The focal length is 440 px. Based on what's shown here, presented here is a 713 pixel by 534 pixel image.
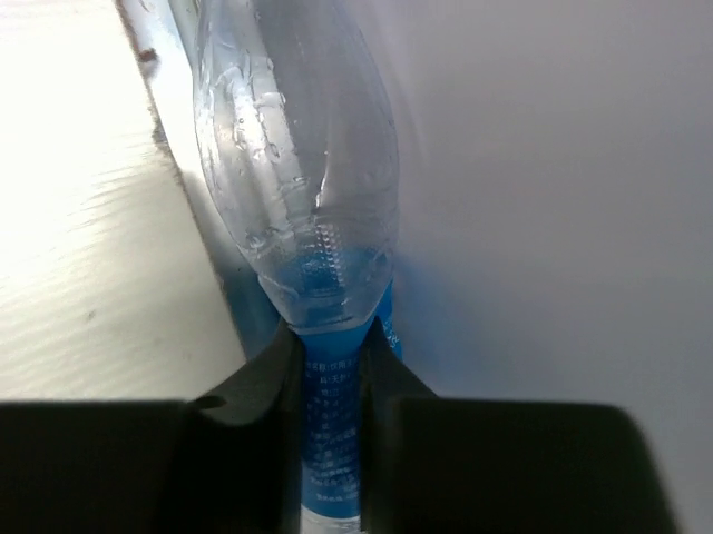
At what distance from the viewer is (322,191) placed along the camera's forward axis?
5.23 inches

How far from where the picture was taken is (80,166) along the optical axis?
13.6 centimetres

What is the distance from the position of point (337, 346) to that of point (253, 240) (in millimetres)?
42

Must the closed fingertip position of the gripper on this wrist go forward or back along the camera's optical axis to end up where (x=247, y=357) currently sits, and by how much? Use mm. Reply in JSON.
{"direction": "forward", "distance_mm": 21}

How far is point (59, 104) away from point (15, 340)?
75 mm

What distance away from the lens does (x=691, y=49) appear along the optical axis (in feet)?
0.326

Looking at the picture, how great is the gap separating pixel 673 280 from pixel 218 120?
14.0 cm

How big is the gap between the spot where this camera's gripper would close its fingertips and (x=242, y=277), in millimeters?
43

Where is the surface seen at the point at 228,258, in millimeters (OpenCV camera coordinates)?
(-47, -6, 161)

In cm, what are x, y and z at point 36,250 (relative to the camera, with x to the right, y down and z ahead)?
(-10.0, -0.7, 13.5)

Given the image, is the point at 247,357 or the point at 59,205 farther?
the point at 247,357

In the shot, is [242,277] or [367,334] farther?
[242,277]

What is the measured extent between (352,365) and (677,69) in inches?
4.25

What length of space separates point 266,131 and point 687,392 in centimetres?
14.1

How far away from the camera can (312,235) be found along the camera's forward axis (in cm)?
12.6

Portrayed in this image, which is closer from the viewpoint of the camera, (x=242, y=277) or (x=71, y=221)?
(x=71, y=221)

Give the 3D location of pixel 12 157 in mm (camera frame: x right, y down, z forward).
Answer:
(-102, -35, 128)

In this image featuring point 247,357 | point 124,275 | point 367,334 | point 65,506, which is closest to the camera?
point 65,506

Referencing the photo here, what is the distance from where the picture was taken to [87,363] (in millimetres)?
146

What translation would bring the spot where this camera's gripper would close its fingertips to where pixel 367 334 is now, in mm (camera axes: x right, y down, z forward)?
(9, 0, -31)

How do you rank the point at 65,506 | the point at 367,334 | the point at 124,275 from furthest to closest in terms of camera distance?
the point at 124,275, the point at 367,334, the point at 65,506

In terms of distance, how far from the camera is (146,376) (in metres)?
0.155

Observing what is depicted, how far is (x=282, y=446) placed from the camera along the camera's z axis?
0.244 ft

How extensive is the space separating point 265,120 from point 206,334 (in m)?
0.080

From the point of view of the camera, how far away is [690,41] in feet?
0.326

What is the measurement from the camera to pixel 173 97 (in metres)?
0.145

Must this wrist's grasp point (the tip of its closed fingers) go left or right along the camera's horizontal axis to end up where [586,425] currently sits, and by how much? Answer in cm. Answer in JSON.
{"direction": "right", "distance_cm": 2.4}
